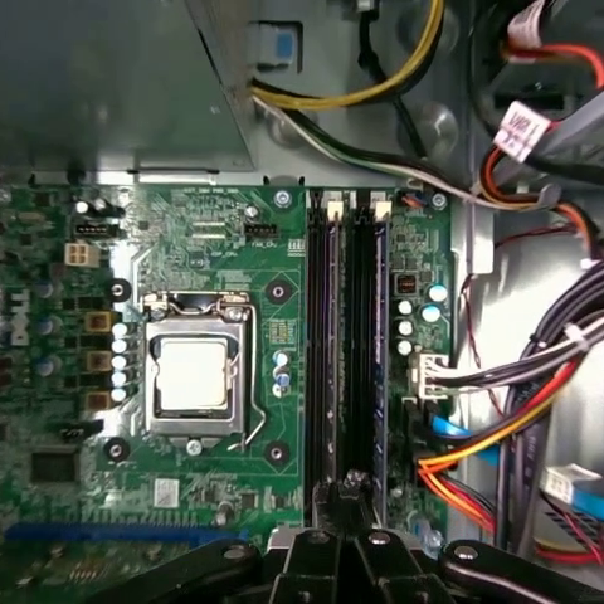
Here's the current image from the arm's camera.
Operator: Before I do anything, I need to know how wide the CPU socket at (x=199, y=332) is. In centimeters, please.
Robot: 4.7 centimeters
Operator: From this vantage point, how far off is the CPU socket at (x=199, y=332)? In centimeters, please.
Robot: 22.8 centimeters
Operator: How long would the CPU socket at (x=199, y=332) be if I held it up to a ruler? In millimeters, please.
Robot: 66 millimeters
